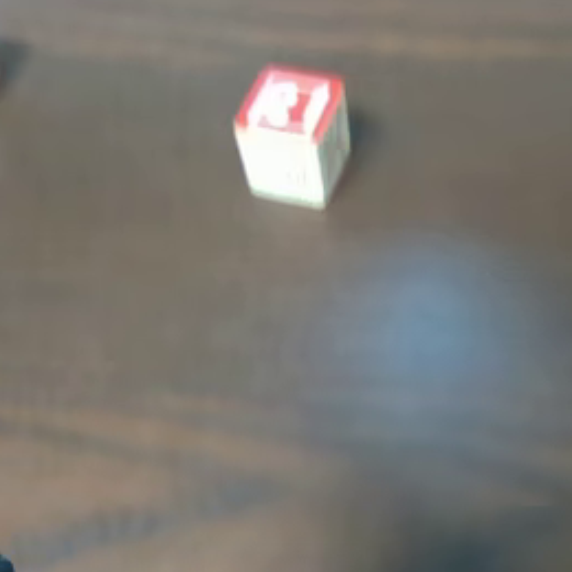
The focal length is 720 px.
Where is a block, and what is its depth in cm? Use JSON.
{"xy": [291, 117], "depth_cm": 23.2}
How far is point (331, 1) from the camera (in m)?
0.308
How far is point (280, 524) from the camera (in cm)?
19.8
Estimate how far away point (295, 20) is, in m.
0.303
